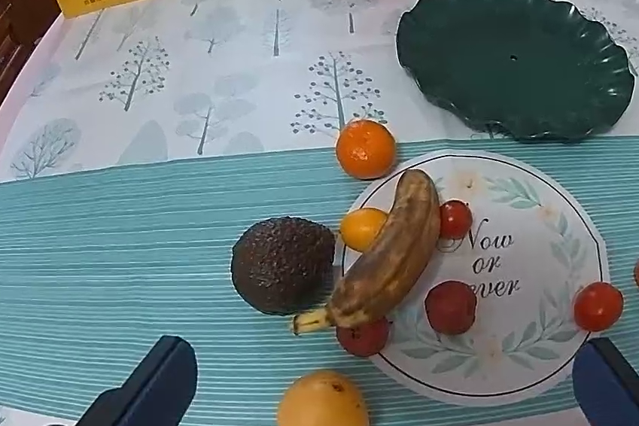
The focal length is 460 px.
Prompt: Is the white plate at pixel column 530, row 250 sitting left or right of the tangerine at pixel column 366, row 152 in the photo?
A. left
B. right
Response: B

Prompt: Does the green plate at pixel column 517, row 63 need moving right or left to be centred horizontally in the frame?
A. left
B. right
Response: A

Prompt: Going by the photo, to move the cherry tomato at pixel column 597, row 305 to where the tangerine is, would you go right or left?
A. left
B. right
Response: A

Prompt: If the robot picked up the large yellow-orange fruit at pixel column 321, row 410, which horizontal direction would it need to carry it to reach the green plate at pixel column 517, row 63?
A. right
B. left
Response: A

